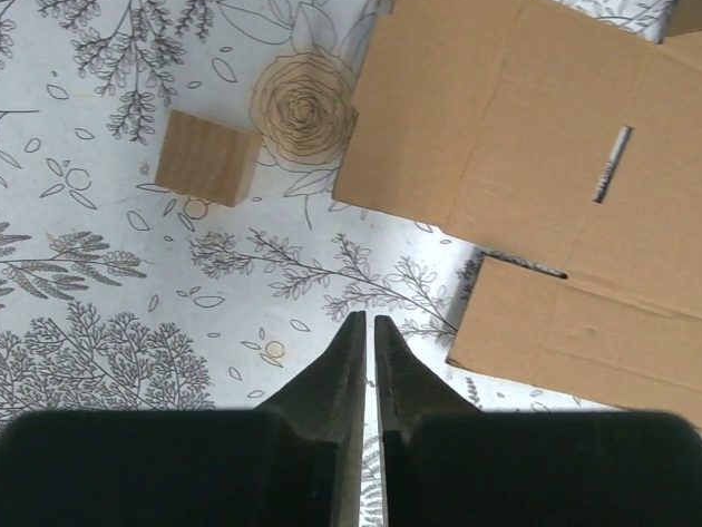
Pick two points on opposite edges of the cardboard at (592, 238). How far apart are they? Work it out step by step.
Real size ≈ 15.3 cm
Edges: (592, 19), (592, 399)
Size in the image = 399 - 19 = 380 px
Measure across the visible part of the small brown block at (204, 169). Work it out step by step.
Real size ≈ 2.3 cm
Edges: (197, 196), (217, 124)
Size in the image = √((217 - 197)² + (196 - 124)²) = 75 px
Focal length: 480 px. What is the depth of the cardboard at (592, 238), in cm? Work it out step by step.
Distance from the camera = focal length · real size / size in the image = 480 · 15.3 / 380 = 19.3 cm
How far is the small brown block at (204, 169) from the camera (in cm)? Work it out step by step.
Distance from the camera = focal length · real size / size in the image = 480 · 2.3 / 75 = 14.7 cm
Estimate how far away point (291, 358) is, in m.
0.193
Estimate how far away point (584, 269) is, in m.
0.194
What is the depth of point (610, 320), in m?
0.201
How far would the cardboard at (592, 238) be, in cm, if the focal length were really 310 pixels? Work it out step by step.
Distance from the camera = focal length · real size / size in the image = 310 · 15.3 / 380 = 12.5 cm
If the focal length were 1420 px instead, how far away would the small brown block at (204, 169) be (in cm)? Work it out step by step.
Distance from the camera = focal length · real size / size in the image = 1420 · 2.3 / 75 = 43.5 cm
